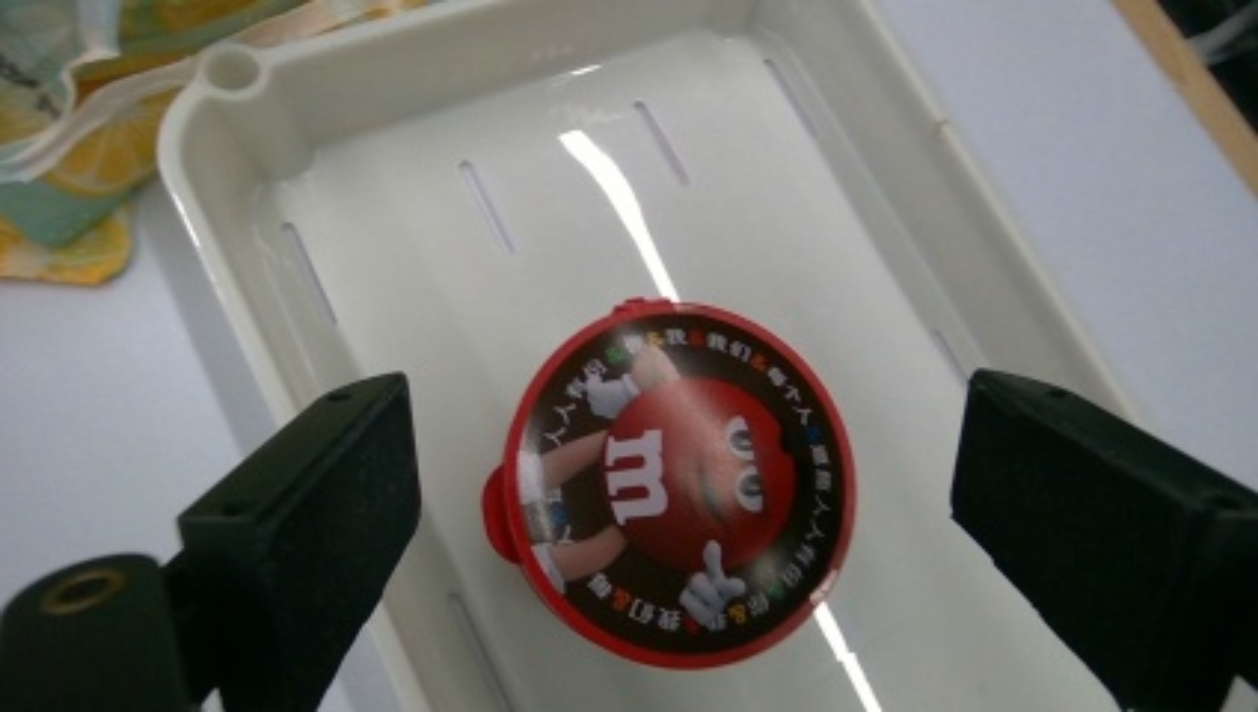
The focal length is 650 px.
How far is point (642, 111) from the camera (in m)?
0.221
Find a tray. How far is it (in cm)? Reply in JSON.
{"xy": [482, 167], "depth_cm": 20.4}
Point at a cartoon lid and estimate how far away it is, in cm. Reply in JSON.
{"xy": [669, 496], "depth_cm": 10.9}
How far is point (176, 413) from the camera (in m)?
0.170
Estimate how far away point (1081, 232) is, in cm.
25.0
